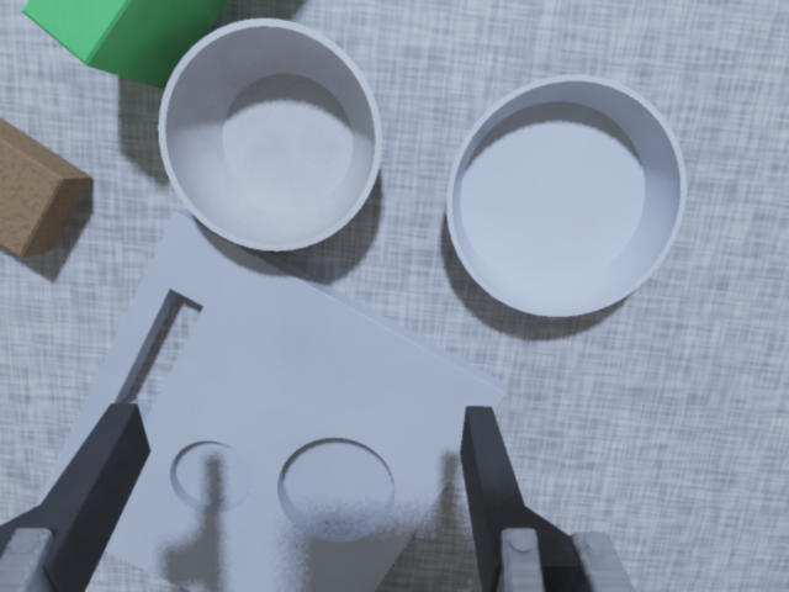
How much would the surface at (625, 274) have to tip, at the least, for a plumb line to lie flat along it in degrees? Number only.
15
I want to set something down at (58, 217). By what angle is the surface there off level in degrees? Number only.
90
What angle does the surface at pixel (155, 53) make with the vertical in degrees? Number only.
0
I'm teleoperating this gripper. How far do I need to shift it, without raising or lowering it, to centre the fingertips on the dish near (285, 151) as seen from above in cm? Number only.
7.7
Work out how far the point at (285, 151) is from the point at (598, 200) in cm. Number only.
11.5
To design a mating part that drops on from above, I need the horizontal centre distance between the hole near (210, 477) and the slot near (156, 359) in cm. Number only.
5.3
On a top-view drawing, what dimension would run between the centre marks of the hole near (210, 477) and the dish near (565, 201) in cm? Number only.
17.1
